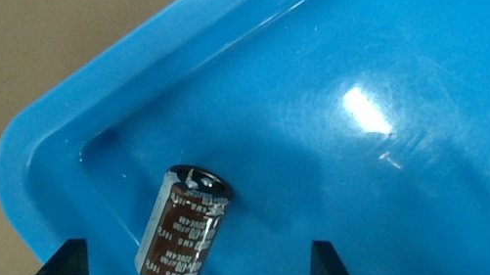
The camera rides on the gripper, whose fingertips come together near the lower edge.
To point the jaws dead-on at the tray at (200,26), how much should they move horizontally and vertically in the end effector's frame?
Right: 0.1 inches; up: 3.8 inches.
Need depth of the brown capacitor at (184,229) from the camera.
Approximately 5.9 inches.
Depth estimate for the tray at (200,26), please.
Approximately 5.2 inches.
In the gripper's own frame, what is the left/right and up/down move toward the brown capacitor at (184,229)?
Left: 0.2 inches; up: 0.8 inches.
